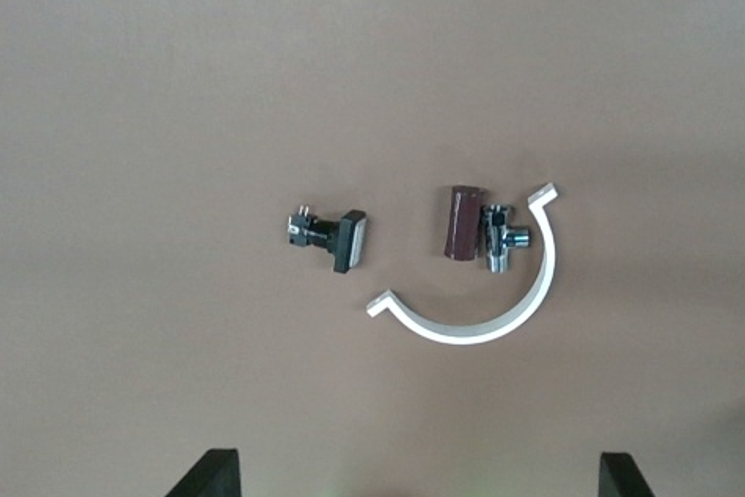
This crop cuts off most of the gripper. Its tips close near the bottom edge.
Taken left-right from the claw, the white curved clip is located 3.6 cm right.
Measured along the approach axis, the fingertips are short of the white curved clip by 39.4 cm.
